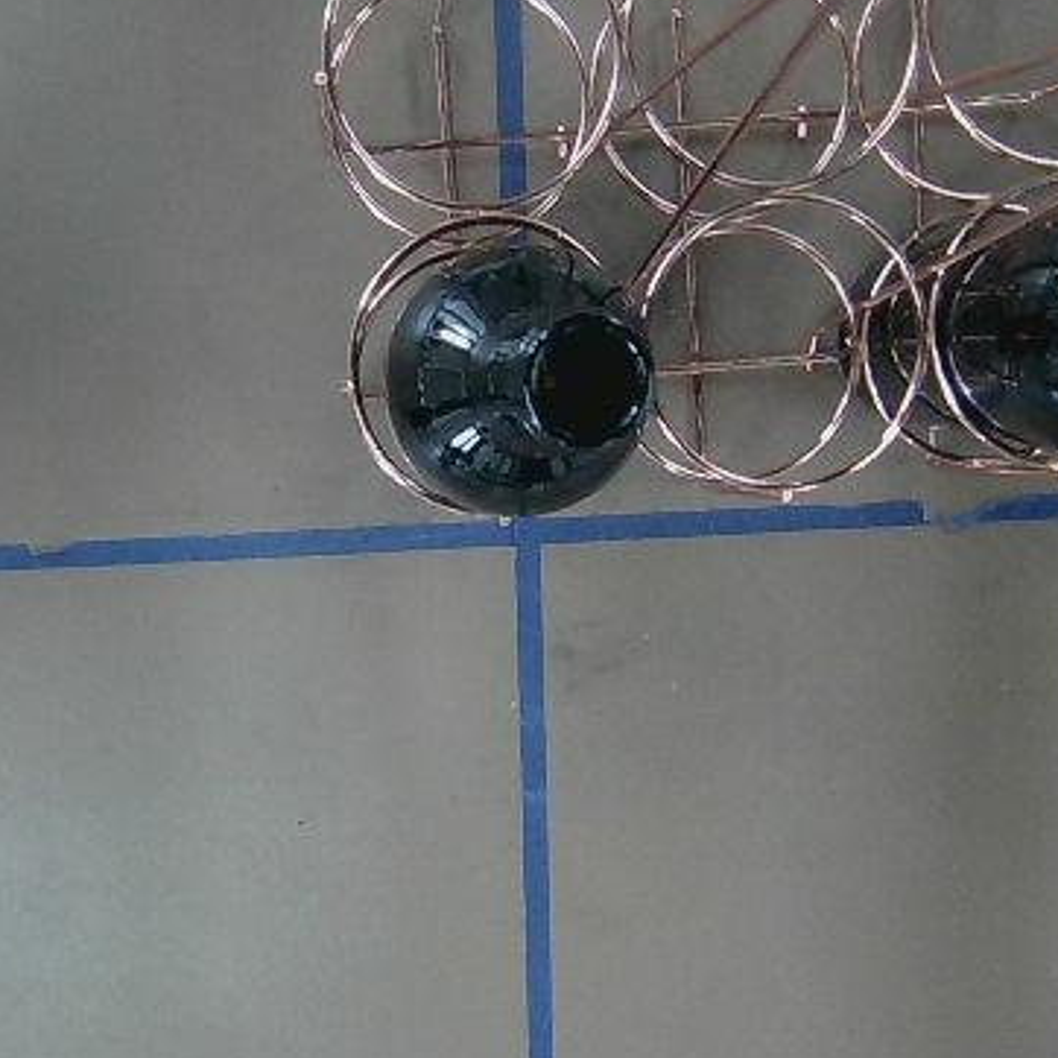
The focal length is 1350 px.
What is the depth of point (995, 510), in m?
0.523
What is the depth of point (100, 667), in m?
0.521
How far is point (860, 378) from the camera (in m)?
0.511
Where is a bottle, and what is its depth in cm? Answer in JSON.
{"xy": [518, 363], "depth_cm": 26.6}
